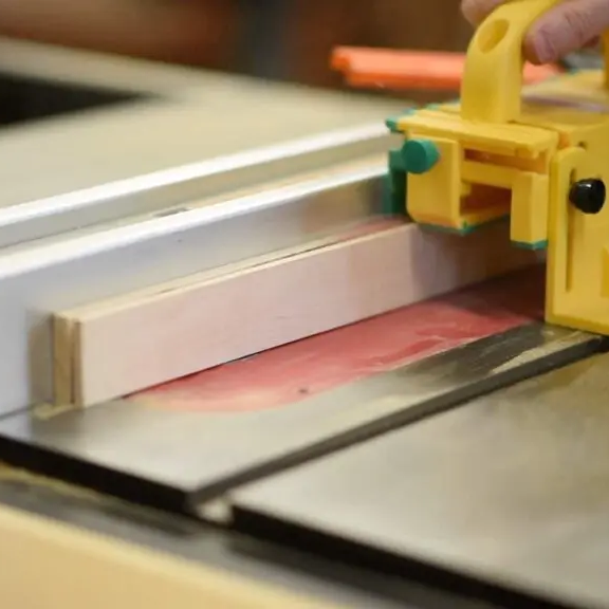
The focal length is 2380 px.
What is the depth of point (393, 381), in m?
1.246
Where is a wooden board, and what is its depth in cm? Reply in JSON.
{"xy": [264, 306], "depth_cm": 129.1}
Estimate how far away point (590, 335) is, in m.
1.321
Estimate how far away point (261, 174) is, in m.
1.421
